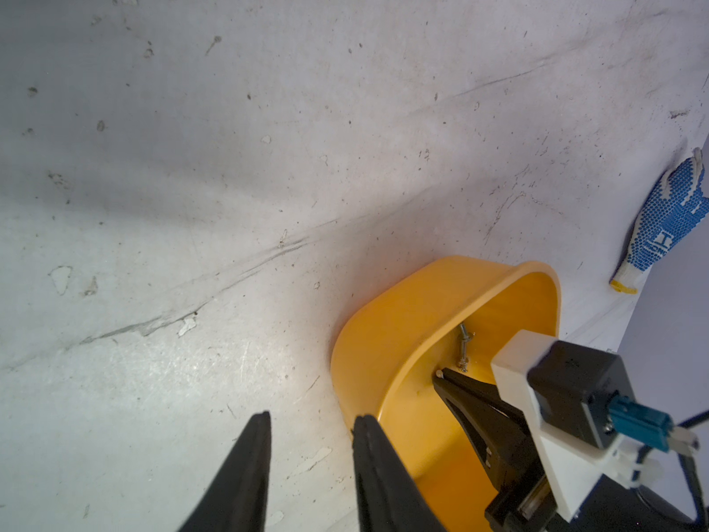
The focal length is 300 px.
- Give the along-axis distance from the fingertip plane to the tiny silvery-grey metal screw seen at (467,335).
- It's 0.150 m.
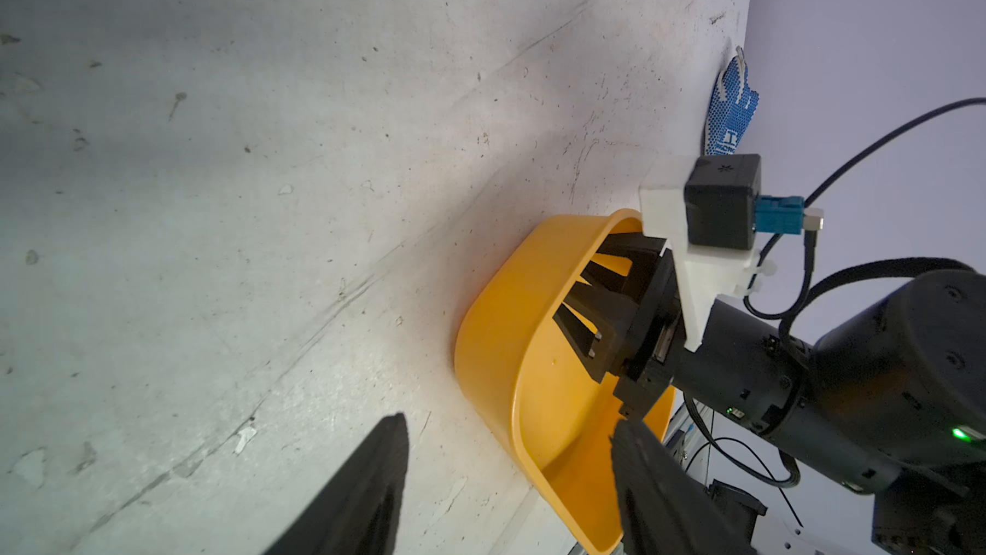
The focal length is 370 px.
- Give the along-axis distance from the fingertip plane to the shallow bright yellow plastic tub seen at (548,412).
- It's 0.149 m.
